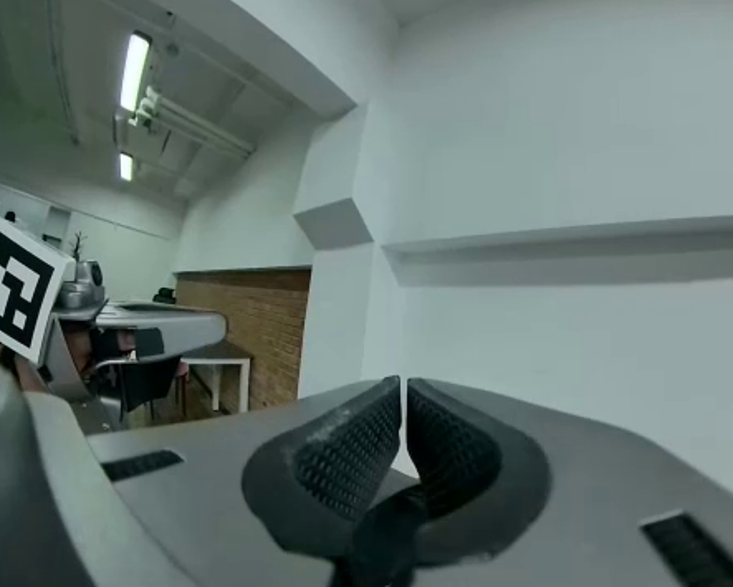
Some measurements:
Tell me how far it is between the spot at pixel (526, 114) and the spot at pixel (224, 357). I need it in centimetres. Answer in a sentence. The spot at pixel (224, 357) lies at a distance from the spot at pixel (526, 114) of about 247.8 centimeters.
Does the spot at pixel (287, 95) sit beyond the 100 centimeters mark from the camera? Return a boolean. True
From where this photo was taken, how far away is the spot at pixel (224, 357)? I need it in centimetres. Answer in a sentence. From where the picture was taken, the spot at pixel (224, 357) is about 195.7 centimeters away.
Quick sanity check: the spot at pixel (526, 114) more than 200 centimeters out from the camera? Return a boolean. False
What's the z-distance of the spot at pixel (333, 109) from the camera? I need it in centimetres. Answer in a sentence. From the look of it, the spot at pixel (333, 109) is 106.5 centimeters from the camera.
